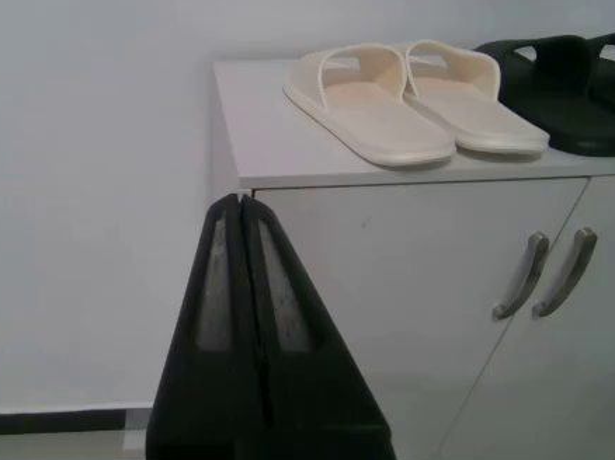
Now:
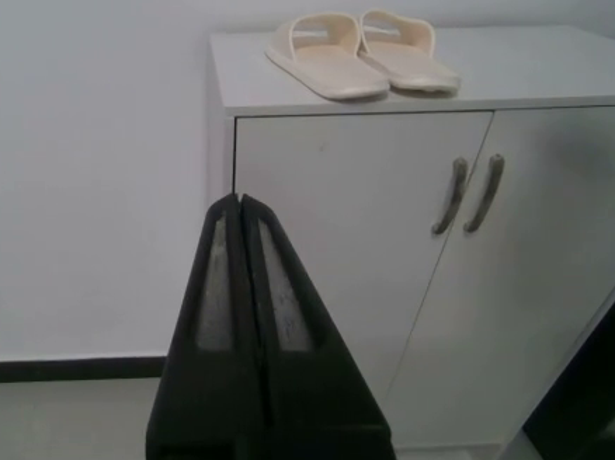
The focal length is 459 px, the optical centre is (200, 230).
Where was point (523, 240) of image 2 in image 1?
[603, 322]
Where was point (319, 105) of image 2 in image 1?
[363, 174]
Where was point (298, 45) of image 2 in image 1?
[327, 84]
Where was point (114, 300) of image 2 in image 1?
[105, 353]
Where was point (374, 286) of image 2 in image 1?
[416, 375]
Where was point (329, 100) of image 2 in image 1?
[376, 166]
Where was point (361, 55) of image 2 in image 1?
[408, 99]
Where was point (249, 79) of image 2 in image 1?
[267, 130]
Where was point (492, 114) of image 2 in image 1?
[586, 181]
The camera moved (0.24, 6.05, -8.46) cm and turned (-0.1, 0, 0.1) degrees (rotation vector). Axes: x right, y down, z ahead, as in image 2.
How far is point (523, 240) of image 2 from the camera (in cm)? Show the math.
Same point in image 1: (603, 322)
Lens distortion: too large to triangulate
Depth ≈ 43.2 cm
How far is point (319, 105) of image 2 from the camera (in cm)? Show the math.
Same point in image 1: (363, 174)
Lens distortion: small
Corrected for the turn = (363, 174) rotated by (0.1, 0, -0.1) degrees = (363, 173)
Parallax in y = 173 - 105 = 68 px
Pixels from centre = 173 - 230 = -57 px
Depth = (focal length · move down - pixels from centre · move ahead) / parallax = (459 · 6.05 - (-57) · (-8.46)) / 68 = (2776.95 - 482.22) / 68 = 2294.73 / 68 = 33.7 cm
